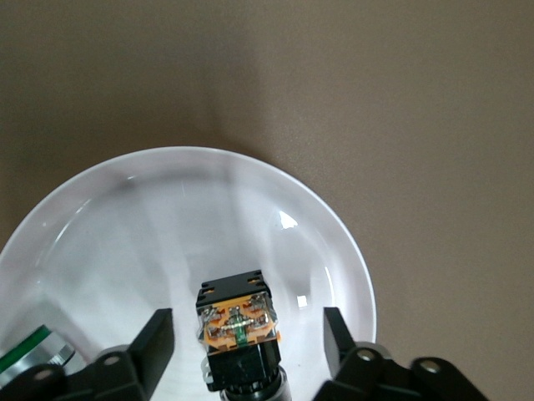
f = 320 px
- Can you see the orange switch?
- yes
